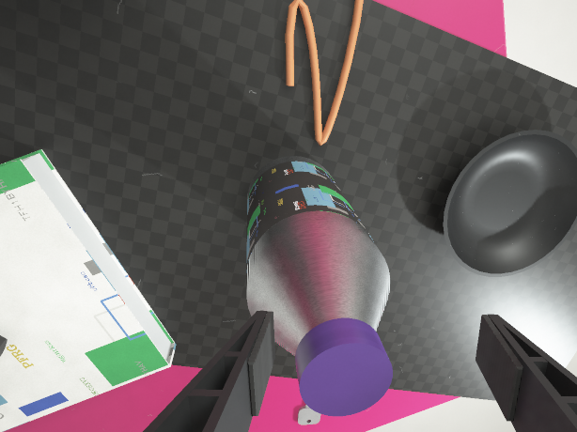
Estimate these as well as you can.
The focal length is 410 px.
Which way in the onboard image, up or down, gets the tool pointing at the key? Down.
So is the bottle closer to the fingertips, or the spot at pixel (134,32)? The bottle.
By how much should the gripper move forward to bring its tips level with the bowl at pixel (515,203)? 0.200 m.
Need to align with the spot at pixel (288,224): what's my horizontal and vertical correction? Left: 0.033 m, up: 0.021 m.
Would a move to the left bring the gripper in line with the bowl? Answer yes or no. No.
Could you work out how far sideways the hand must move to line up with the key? Left: 0.043 m.
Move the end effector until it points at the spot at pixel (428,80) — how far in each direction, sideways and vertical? Right: 0.043 m, up: 0.083 m.
